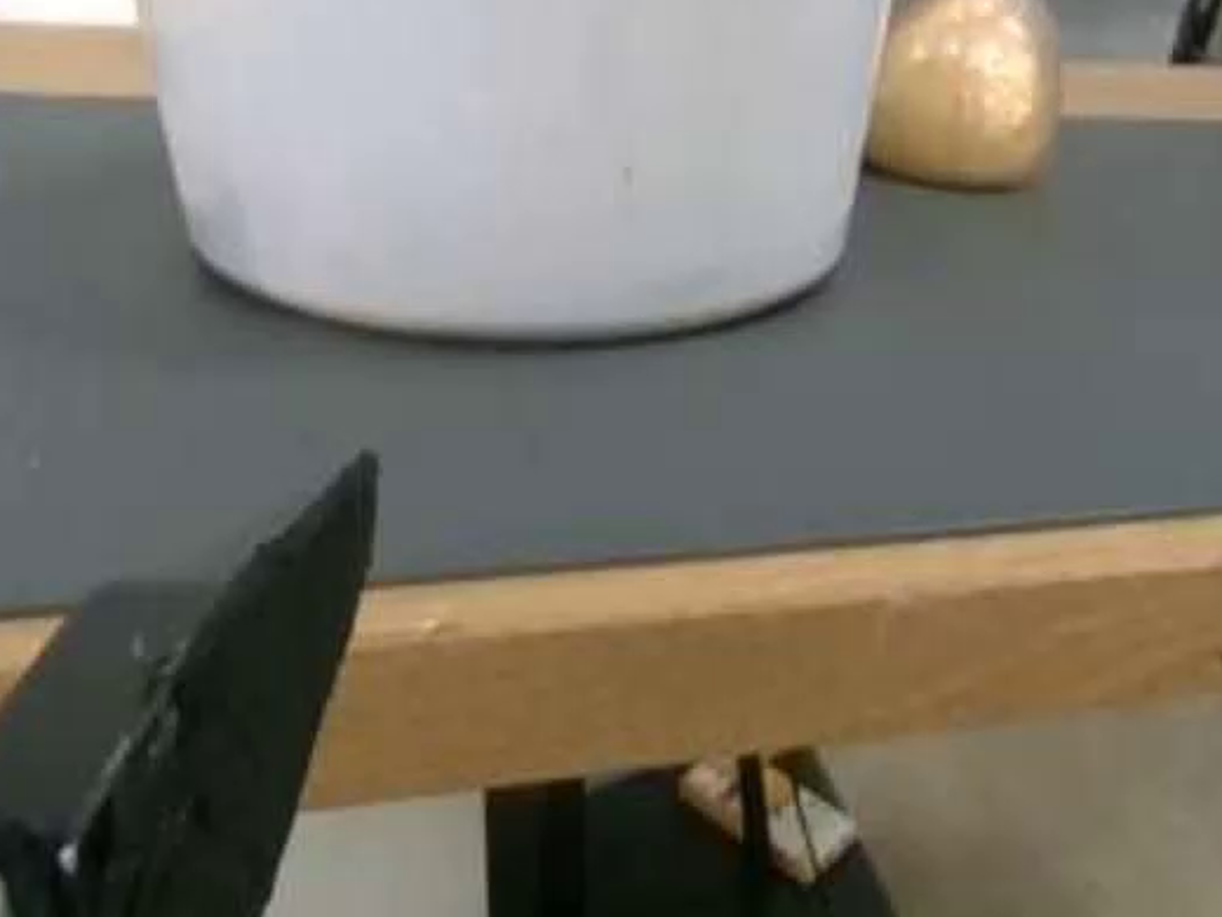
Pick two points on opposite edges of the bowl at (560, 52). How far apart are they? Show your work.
True size: about 18.5 cm
Edges: (143, 33), (876, 67)
Size in the image = sqrt((876 - 143)^2 + (67 - 33)^2) = 734 px
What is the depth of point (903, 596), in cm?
21.4
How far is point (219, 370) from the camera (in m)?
0.265
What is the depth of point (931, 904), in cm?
136.7
